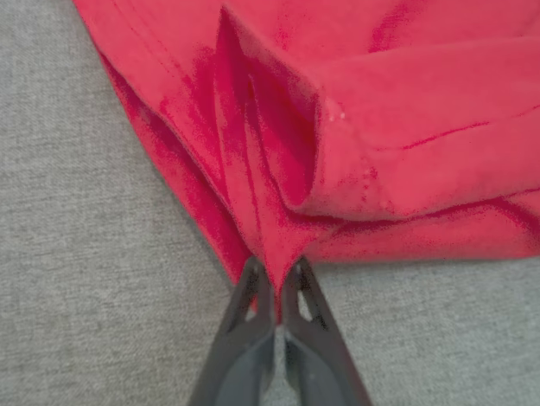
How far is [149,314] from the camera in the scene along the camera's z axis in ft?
0.406

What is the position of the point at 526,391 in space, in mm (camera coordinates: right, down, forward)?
(83, 61, 133)

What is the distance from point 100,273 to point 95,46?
0.079 m

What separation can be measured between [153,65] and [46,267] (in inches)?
2.69

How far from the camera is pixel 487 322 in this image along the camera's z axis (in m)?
0.137

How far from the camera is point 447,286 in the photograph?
5.43 inches

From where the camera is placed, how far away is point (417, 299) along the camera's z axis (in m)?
0.135

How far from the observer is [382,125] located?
0.131 m

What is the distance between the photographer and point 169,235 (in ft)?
0.430

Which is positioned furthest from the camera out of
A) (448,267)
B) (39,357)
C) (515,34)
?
(515,34)

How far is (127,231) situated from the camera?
0.130 metres

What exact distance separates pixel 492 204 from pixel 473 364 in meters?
0.051

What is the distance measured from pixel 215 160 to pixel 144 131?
2.8 cm

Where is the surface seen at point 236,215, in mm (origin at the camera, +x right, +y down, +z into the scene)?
(-9, 4, 116)

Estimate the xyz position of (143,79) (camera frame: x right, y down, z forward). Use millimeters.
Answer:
(-39, -38, 134)

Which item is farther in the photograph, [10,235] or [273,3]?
[273,3]

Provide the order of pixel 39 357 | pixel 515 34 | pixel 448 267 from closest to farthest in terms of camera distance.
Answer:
pixel 39 357
pixel 448 267
pixel 515 34

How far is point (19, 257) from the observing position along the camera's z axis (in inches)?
4.91

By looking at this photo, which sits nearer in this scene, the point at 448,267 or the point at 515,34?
the point at 448,267

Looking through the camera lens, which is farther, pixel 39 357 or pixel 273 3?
pixel 273 3

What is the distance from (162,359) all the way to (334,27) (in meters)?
0.127

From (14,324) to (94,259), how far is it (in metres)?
0.027

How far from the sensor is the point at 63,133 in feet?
0.455
